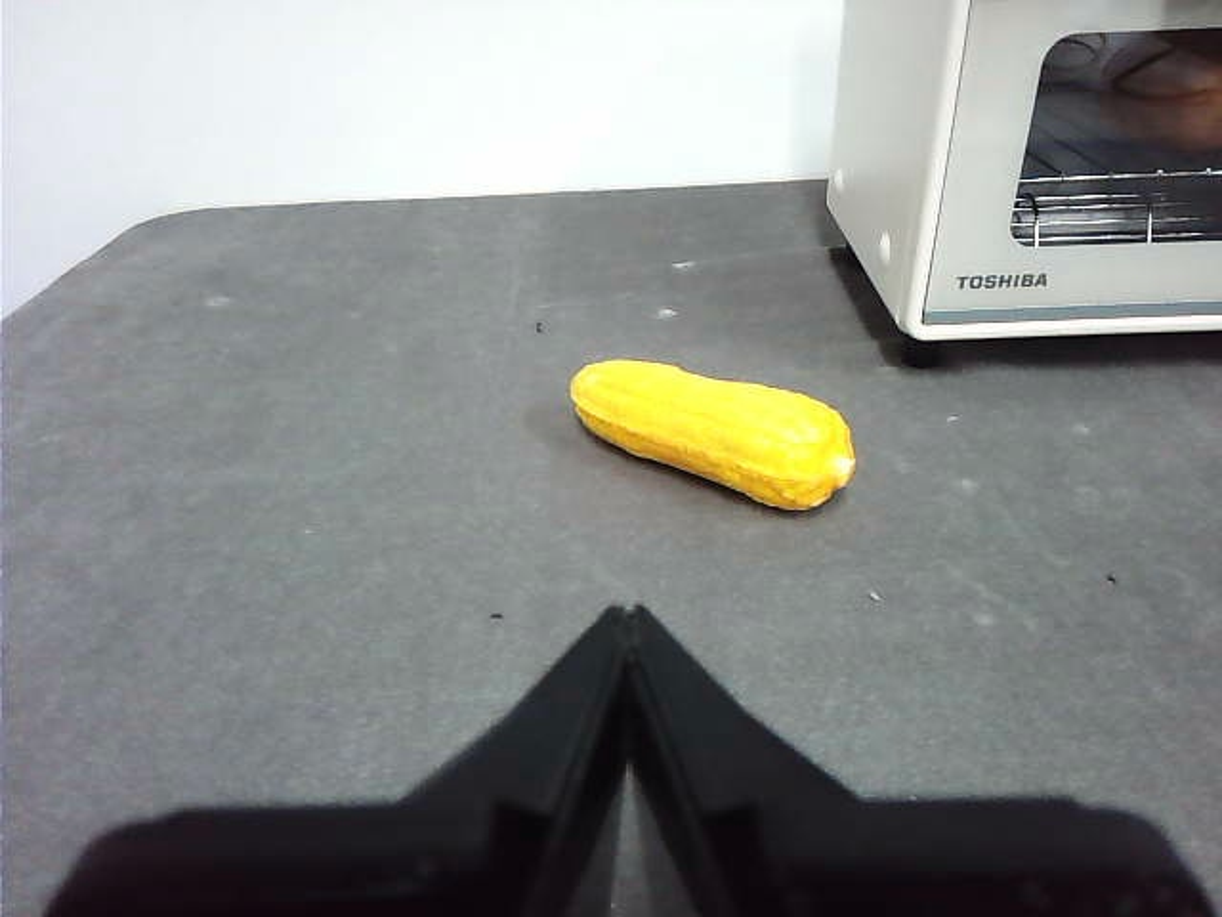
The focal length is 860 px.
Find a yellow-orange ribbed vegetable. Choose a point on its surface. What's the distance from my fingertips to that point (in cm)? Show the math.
Where the fingertips would meet: pixel (632, 668), depth ~ 12.3 cm
Yellow-orange ribbed vegetable: pixel (774, 444), depth ~ 32.8 cm
Forward = object depth - fingertip depth = 32.8 - 12.3 = 20.5 cm
Right of the fingertips ~ 5.5 cm
Down from the fingertips ~ -3.6 cm
Straight-line distance = sqrt(forward**2 + right**2 + down**2) = sqrt(20.5**2 + 5.5**2 + (-3.6)**2) = 21.5 cm
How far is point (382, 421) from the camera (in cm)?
42.9
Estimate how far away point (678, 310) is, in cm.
52.9
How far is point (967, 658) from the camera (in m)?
0.282
